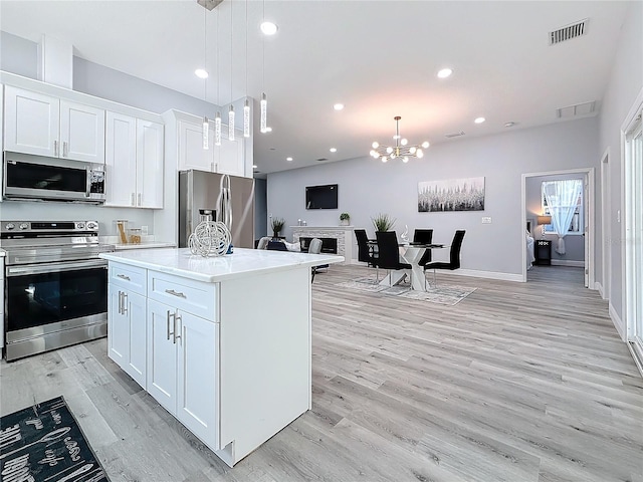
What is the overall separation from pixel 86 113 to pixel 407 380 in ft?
13.1

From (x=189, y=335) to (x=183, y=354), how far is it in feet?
0.41

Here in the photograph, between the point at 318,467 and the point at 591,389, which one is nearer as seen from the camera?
the point at 318,467

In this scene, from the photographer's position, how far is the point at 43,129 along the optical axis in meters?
2.92

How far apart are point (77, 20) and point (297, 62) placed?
209 cm

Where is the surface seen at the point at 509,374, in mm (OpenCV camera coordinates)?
(1400, 989, 2260)

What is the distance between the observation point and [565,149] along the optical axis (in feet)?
18.1

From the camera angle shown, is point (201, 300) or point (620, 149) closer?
point (201, 300)

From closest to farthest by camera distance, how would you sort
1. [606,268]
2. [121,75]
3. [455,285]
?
[121,75] → [606,268] → [455,285]

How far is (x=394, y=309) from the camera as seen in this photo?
3998 millimetres

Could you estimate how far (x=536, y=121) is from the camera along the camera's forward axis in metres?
5.41

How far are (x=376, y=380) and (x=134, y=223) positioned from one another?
348cm

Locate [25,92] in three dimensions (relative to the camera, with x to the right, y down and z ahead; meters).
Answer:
(-2.73, -1.37, 2.81)

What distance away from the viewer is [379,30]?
2918 mm

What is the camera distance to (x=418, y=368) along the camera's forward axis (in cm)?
236

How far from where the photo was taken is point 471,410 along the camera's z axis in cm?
181

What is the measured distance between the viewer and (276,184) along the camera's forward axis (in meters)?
10.4

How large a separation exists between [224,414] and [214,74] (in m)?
3.83

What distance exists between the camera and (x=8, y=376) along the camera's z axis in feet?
7.32

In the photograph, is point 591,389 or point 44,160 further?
point 44,160

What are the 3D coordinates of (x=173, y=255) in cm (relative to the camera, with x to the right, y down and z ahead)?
(-102, 10, 209)

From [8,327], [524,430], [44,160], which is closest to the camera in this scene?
[524,430]

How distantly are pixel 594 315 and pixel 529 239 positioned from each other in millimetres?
4330
